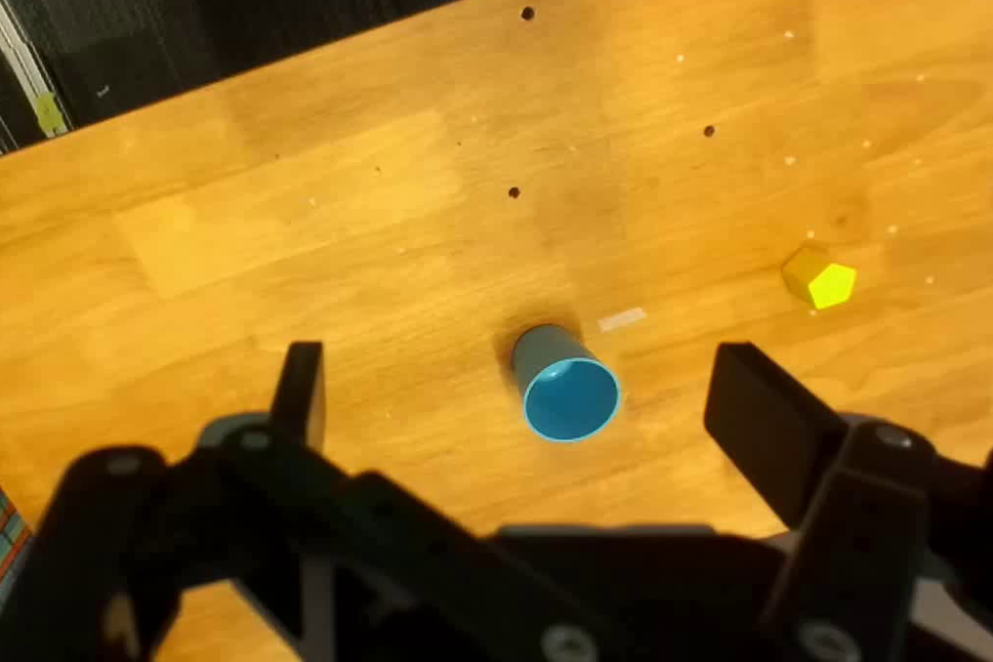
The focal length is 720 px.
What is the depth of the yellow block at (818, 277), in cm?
62.1
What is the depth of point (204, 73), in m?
1.216
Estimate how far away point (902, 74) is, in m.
0.578
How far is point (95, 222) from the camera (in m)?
0.572
